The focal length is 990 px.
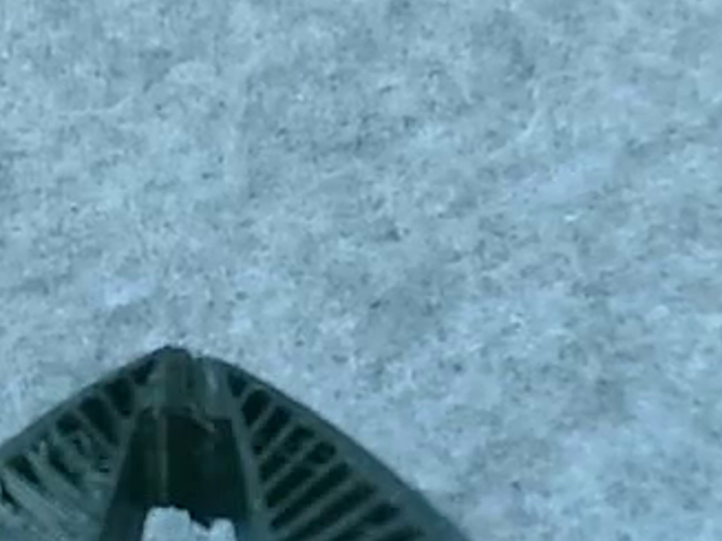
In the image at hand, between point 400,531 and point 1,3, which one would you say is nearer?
point 400,531

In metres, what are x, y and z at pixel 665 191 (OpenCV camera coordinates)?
(0.047, -0.013, 0.160)

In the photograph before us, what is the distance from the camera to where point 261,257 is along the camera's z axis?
6.54 inches

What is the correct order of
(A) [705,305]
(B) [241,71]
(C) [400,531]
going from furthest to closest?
(B) [241,71]
(A) [705,305]
(C) [400,531]

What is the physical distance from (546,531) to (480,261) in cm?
4.1

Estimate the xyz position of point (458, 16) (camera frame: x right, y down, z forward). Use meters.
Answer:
(0.017, -0.044, 0.173)

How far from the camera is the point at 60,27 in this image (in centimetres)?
18.3

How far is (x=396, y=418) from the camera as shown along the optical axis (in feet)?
0.515

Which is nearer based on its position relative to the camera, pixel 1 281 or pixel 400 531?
pixel 400 531

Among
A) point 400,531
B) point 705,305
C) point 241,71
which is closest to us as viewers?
point 400,531

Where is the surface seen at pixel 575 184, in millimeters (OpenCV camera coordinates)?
(34, -14, 163)

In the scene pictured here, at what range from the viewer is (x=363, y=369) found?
0.523 feet

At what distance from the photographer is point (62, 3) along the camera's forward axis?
0.185 m

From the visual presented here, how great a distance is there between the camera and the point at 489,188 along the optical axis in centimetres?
16.4

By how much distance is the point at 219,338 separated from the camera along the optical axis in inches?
6.42

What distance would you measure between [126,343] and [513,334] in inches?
2.47

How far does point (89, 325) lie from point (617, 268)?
8.6 centimetres

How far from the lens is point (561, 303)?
15.8 centimetres

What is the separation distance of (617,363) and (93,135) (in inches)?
3.80

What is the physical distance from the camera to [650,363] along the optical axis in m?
0.154

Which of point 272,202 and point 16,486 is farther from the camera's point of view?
point 272,202

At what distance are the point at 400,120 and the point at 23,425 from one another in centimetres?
8.1

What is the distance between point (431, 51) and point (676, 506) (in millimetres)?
81
